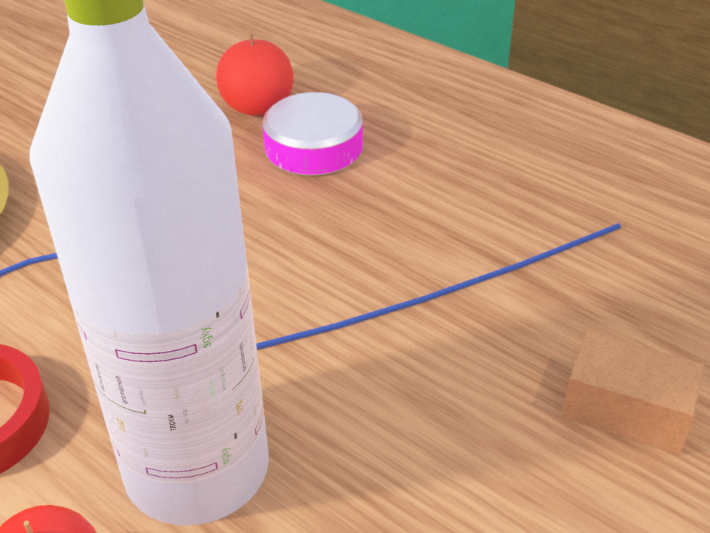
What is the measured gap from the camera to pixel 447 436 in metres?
0.58

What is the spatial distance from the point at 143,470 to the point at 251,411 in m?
0.07

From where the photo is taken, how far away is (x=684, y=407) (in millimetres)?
547

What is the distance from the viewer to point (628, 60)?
2.22 meters

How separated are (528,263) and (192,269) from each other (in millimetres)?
345

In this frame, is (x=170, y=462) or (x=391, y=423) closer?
(x=170, y=462)

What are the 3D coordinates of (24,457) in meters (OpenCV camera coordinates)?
(-0.202, 0.116, 0.572)

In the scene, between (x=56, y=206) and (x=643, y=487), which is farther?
(x=643, y=487)

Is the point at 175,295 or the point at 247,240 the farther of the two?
the point at 247,240

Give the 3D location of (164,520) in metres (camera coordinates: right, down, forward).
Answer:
(-0.109, 0.145, 0.535)

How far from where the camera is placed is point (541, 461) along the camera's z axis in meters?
0.57

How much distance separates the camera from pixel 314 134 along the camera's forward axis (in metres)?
0.77

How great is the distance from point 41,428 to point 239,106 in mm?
362

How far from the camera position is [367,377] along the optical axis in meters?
0.62

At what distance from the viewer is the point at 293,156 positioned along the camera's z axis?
0.77 m

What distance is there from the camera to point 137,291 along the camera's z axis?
415 millimetres

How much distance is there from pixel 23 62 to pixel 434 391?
22.91 inches
